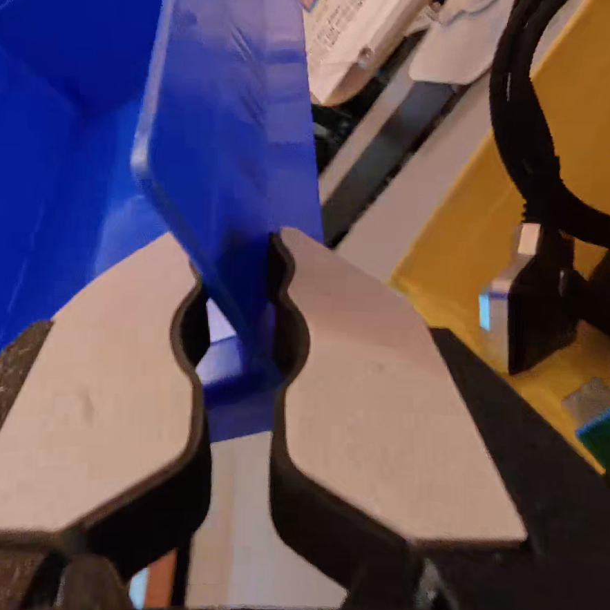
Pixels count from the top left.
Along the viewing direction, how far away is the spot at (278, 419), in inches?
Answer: Roughly 3.1 inches.
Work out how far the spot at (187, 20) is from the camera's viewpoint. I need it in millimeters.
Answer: Roughly 117 millimeters.
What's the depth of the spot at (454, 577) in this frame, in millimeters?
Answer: Roughly 63 millimeters.
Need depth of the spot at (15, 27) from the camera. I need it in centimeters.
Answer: Roughly 32.2 centimeters.
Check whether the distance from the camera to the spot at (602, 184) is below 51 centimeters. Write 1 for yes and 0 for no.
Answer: 1
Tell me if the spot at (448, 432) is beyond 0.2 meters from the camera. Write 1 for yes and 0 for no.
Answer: 0
